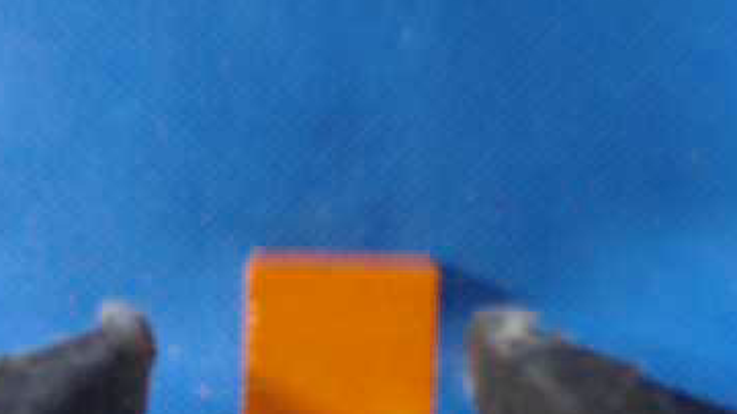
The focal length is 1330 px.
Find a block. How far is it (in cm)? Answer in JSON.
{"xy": [342, 351], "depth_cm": 17.7}
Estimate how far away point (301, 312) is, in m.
0.177
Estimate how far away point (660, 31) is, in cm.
19.6
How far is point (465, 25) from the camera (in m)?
0.196
